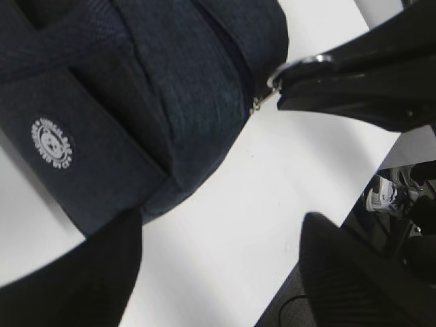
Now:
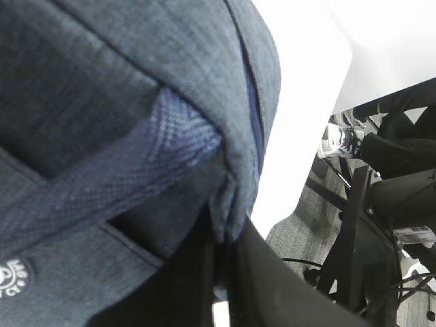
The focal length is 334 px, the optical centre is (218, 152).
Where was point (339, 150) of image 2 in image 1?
[389, 206]
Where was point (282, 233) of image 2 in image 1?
hidden
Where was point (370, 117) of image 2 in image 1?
[429, 181]
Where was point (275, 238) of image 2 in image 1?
hidden
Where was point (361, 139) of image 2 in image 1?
[414, 200]
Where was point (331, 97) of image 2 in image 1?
[384, 148]
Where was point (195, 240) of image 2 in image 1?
on the gripper
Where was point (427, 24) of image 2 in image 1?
out of view
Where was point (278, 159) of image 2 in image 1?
[323, 191]
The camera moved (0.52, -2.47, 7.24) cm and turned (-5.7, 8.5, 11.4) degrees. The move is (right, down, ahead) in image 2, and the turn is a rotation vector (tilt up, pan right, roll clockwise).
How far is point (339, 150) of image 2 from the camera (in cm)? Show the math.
Match in image 1: (389, 206)
Lens distortion: small
Corrected for the turn = (389, 206) rotated by (5.7, -8.5, -11.4) degrees = (333, 143)
Disparity in y = 143 - 150 = -7 px, too small to triangulate
Estimated depth: about 103.3 cm
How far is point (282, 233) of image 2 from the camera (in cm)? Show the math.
Match in image 1: hidden, so can't triangulate
Estimated depth: about 128.0 cm
